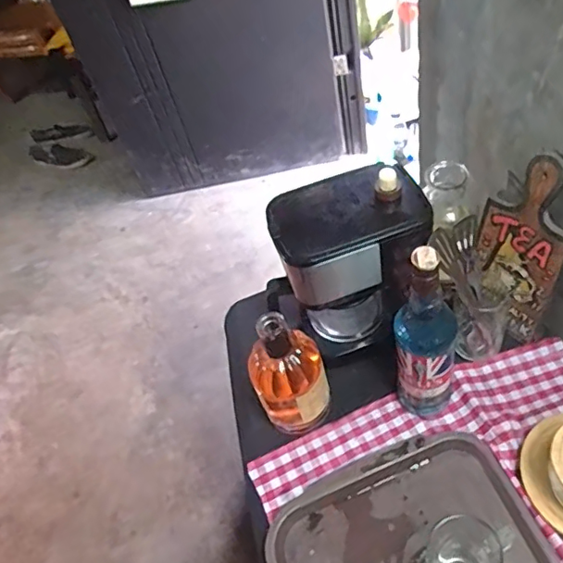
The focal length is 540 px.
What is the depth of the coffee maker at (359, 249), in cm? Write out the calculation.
Edge pixels: (345, 172), (345, 356)
Physical size ≈ 26.1 cm
Size in pixels = 356 − 172 = 184 px
Distance from the camera = focal length × physical size ÷ size in pixels = 540 × 26.1 ÷ 184 = 76.6 cm
